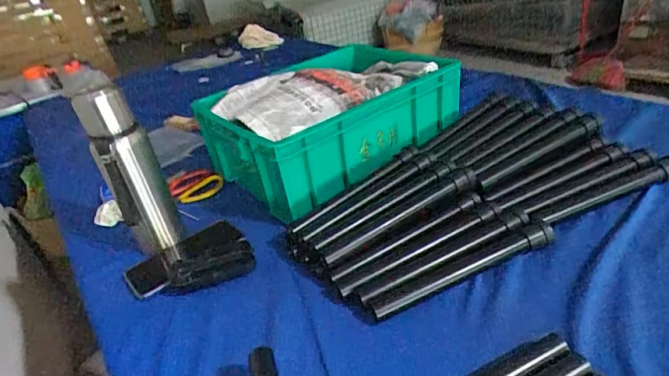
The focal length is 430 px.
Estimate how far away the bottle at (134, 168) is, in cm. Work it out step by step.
Edges: (95, 89), (161, 250)
True size ≈ 24.8 cm
Size in the image = sqrt((161 - 95)^2 + (250 - 89)^2) = 174 px
Distance = focal length * true size / size in the image = 430 * 24.8 / 174 = 61.3 cm
